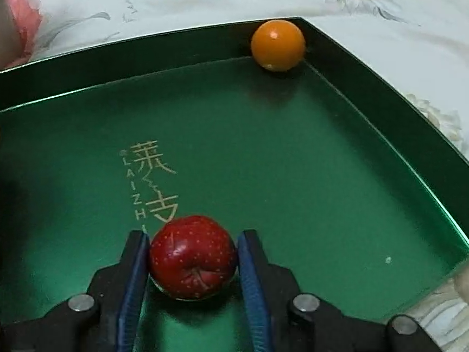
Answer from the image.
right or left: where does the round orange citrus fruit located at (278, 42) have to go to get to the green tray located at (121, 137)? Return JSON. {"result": "left"}
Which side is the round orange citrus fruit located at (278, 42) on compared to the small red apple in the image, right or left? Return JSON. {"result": "right"}
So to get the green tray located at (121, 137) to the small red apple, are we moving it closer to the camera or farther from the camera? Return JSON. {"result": "closer"}
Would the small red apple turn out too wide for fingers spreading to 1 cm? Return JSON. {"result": true}
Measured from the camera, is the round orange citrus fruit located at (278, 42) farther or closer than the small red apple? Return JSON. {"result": "farther"}
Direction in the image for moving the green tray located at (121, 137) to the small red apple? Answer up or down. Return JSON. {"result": "down"}
